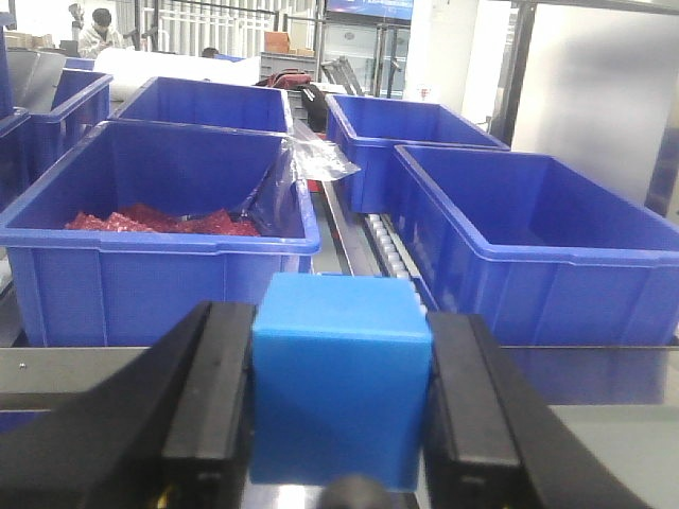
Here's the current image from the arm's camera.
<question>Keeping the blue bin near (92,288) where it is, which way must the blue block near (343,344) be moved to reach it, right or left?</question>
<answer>left</answer>
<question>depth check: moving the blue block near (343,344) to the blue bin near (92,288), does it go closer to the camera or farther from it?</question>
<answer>farther</answer>
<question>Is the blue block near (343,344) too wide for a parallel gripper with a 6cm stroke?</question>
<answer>no</answer>
